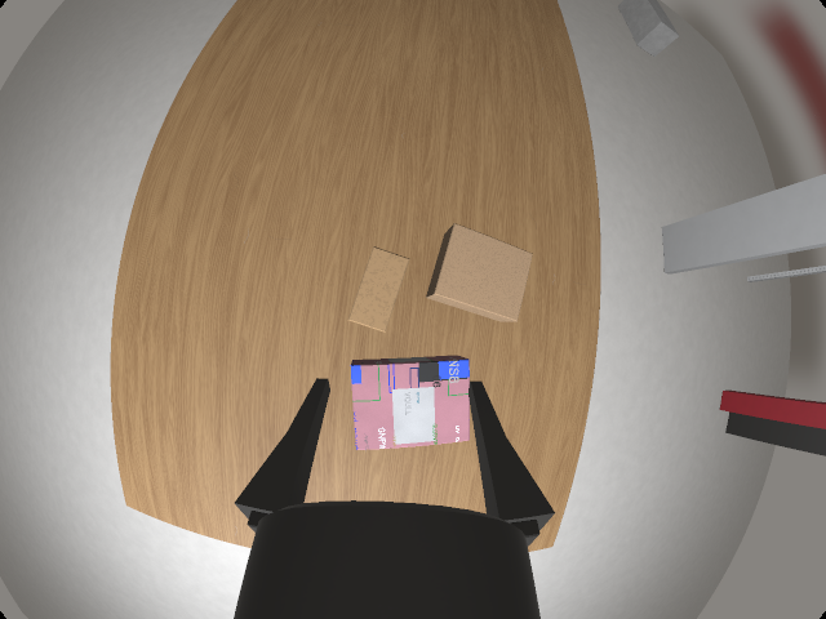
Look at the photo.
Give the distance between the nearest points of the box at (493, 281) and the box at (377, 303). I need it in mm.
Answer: 31
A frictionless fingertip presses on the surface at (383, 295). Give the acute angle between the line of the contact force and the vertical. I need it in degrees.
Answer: 0
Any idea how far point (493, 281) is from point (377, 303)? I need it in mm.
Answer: 112
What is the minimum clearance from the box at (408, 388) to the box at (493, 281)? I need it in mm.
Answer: 43
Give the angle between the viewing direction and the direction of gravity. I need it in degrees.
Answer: 9
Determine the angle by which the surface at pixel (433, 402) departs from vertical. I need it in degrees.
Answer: 90
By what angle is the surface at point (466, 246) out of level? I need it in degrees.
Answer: 0
